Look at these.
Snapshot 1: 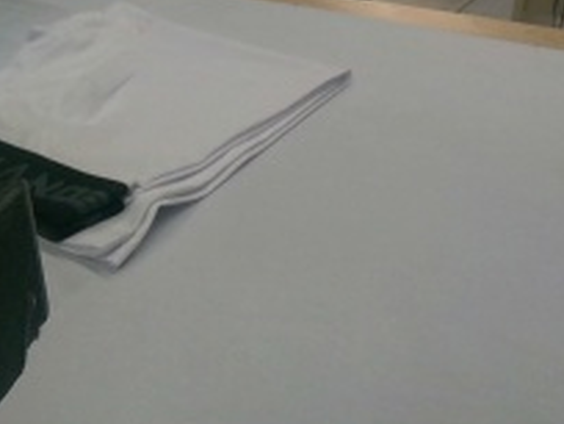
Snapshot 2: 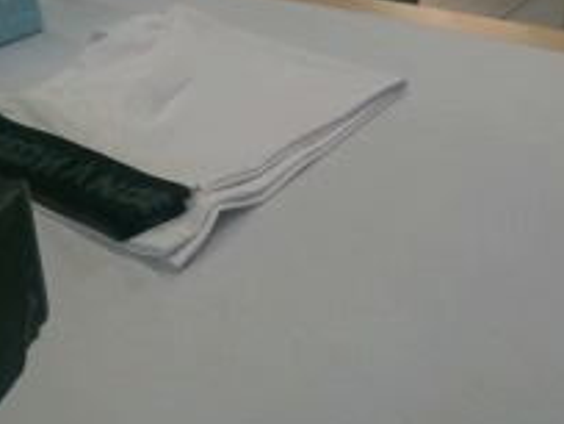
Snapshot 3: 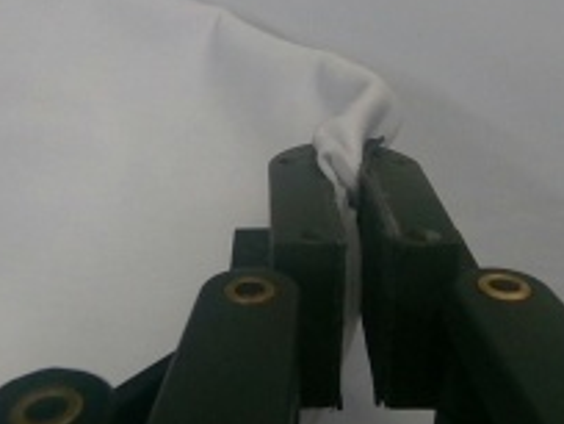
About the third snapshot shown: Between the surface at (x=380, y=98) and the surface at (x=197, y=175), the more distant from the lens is the surface at (x=197, y=175).
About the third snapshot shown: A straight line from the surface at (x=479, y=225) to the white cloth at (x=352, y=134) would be 1.8 inches long.
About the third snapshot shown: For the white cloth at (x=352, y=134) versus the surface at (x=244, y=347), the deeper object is the white cloth at (x=352, y=134).
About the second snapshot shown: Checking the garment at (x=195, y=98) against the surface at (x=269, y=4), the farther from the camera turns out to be the surface at (x=269, y=4).
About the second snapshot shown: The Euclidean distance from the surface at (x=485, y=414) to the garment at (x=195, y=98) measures 10.7 inches.
